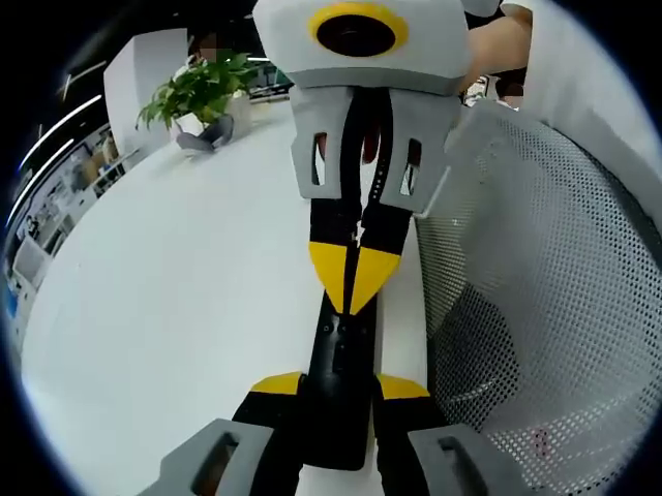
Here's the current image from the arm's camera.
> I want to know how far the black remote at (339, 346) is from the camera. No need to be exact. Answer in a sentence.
The estimated depth of the black remote at (339, 346) from the camera is 13 cm.
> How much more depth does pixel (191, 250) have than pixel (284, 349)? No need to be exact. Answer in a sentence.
Depth-wise, pixel (191, 250) exceeds pixel (284, 349) by 6 cm.
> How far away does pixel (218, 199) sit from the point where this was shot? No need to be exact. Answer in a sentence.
In camera coordinates, pixel (218, 199) has a depth of 27 cm.
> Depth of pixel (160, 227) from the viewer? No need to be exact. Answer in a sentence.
The estimated depth of pixel (160, 227) from the camera is 24 cm.
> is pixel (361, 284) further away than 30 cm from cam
No
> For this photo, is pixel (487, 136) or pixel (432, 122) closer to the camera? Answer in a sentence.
Between pixel (487, 136) and pixel (432, 122), the one more in the foreground is pixel (432, 122).
